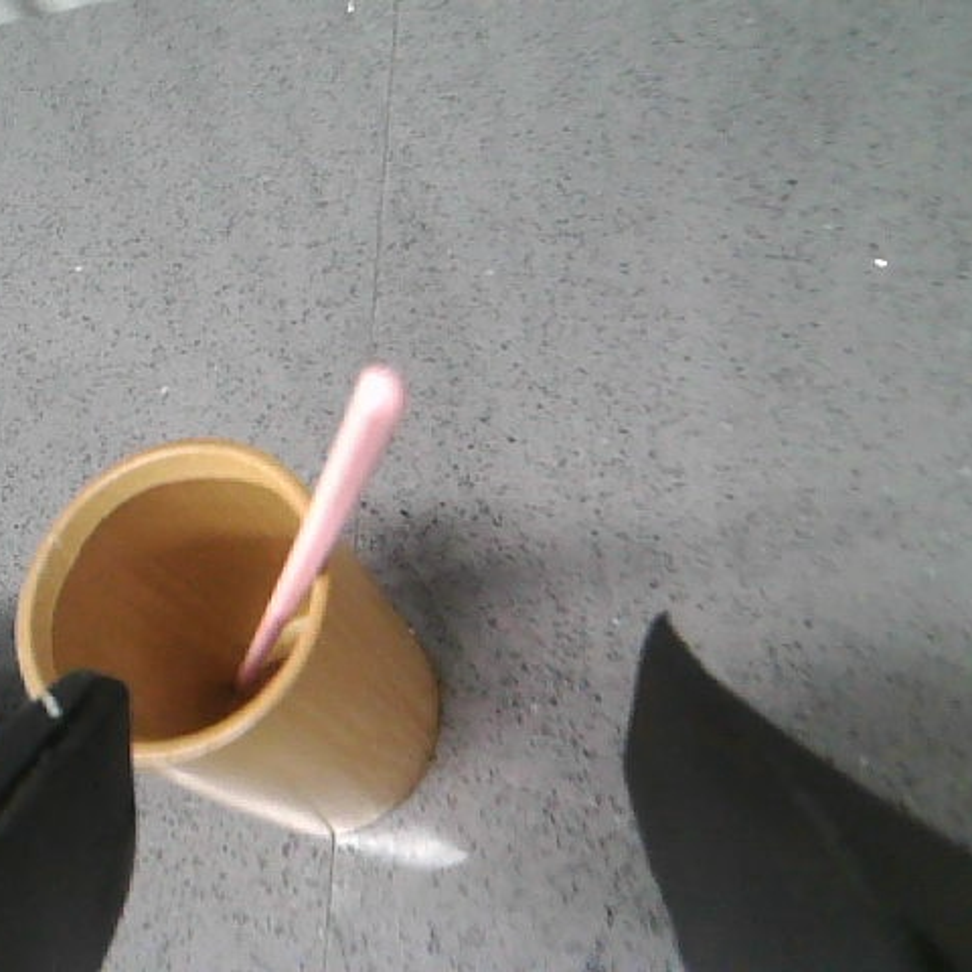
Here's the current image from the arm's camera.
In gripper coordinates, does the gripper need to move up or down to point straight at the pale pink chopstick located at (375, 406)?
up
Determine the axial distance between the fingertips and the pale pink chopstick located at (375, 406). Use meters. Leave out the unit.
0.054
